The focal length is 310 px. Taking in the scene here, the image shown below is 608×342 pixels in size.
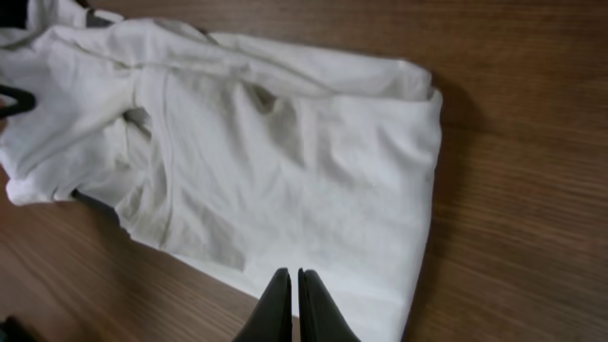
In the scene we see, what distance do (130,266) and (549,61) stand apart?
37.0 centimetres

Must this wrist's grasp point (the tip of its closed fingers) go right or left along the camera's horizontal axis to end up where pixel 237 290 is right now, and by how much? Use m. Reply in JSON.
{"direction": "left", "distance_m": 0.051}

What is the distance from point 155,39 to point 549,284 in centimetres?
30.7

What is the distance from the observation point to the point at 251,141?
0.210m

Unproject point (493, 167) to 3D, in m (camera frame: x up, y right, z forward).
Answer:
(0.001, 0.098, 0.156)

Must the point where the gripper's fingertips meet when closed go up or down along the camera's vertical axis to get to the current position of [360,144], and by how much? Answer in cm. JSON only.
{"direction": "up", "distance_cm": 4.9}

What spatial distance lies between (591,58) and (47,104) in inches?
16.66

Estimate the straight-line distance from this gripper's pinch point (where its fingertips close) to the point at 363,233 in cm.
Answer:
9.6

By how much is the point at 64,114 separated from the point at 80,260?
0.176 m

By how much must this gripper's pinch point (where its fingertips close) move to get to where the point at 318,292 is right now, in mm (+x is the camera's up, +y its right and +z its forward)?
(5, 4, -20)

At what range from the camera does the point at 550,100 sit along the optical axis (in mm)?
143

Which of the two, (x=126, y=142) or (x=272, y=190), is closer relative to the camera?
(x=272, y=190)

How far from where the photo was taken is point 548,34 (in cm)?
14.0

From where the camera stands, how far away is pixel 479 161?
159 millimetres

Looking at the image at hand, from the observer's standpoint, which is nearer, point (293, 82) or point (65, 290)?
point (293, 82)

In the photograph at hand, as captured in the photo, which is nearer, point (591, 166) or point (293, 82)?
point (591, 166)

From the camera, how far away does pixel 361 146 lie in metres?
0.176

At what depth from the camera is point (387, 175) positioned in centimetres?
16.9

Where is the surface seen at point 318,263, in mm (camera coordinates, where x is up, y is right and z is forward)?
(-61, 12, 202)

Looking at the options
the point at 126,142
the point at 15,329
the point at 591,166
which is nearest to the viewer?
the point at 591,166

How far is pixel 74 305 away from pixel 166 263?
0.202 m

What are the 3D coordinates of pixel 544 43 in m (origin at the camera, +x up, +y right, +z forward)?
(0.059, 0.113, 0.141)

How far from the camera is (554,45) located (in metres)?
0.140

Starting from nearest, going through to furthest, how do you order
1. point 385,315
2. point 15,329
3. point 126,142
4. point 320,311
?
point 320,311, point 385,315, point 126,142, point 15,329

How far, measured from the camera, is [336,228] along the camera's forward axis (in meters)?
0.191

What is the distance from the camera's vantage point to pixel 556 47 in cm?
14.0

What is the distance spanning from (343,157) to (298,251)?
73mm
